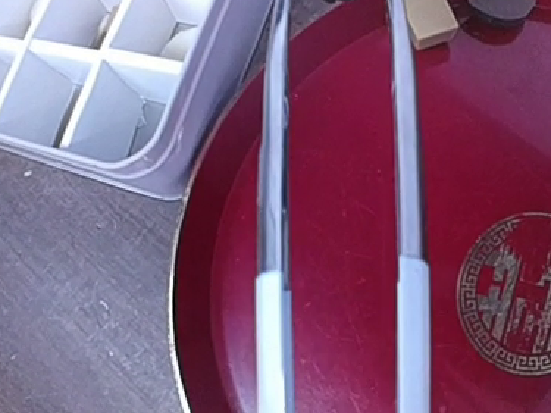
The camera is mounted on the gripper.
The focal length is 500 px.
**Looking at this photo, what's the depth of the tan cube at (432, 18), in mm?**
199

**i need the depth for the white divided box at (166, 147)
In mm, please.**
182

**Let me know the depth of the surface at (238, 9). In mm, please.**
201

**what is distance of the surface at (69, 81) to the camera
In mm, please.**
240

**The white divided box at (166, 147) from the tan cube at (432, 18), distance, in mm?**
125

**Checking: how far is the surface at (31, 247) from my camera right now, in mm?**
243

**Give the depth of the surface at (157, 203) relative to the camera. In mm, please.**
232

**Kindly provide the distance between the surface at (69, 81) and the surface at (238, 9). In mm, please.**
101

